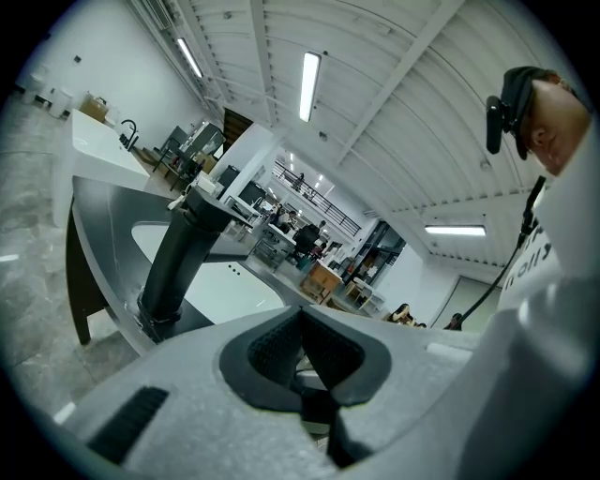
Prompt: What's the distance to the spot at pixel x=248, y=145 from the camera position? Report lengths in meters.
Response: 3.345 m

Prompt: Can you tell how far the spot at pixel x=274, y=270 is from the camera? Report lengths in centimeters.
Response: 305.4 cm

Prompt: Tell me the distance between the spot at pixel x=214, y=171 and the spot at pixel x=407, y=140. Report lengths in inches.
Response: 162.0 in

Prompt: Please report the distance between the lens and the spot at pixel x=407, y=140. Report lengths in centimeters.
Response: 146.2 cm

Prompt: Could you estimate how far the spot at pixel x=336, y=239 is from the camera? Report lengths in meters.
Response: 5.426 m

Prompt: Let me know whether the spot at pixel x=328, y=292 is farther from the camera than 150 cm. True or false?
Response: true

